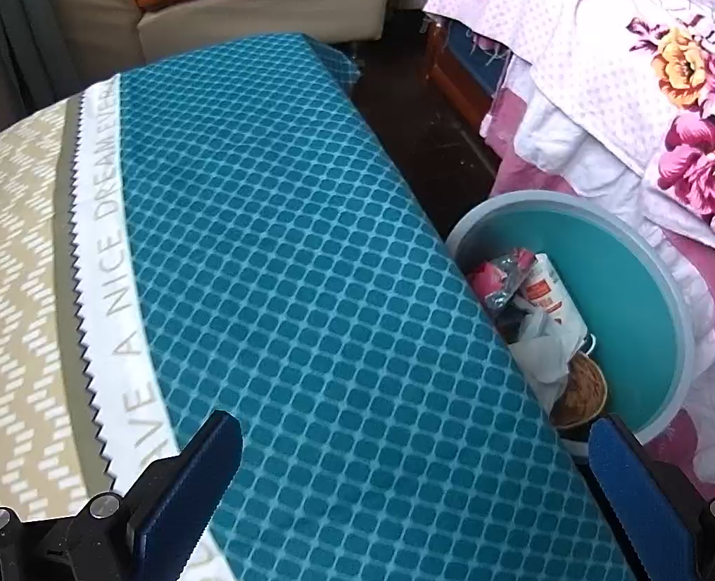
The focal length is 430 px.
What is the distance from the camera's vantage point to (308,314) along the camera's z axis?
23.4 cm

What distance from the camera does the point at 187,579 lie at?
6.31 inches

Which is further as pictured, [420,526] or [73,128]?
[73,128]

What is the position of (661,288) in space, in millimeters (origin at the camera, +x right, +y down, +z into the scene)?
(276, -4, 324)

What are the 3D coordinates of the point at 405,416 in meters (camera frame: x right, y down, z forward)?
(0.023, 0.062, 0.207)

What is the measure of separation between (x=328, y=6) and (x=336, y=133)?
0.871 meters

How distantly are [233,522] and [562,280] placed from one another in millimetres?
392

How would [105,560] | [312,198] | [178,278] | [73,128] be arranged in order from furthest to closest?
1. [73,128]
2. [312,198]
3. [178,278]
4. [105,560]

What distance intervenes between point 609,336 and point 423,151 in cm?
77.5

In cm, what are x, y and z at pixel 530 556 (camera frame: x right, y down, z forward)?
(8.0, 13.0, 16.9)

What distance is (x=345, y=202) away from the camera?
0.893 ft

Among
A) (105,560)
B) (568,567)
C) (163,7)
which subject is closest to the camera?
(105,560)

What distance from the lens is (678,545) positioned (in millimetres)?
53

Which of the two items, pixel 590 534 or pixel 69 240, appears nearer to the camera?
pixel 590 534

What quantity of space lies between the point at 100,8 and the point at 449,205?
3.170ft

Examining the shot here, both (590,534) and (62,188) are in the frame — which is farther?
(62,188)

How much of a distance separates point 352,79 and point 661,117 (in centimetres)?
36.4

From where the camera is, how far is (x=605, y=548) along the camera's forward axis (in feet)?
0.548

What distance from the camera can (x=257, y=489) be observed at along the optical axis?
18.5 centimetres

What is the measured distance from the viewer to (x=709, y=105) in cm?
29.3

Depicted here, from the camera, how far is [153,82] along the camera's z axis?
34.9 centimetres

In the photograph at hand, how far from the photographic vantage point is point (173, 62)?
363 mm

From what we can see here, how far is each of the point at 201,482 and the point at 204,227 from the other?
201 mm
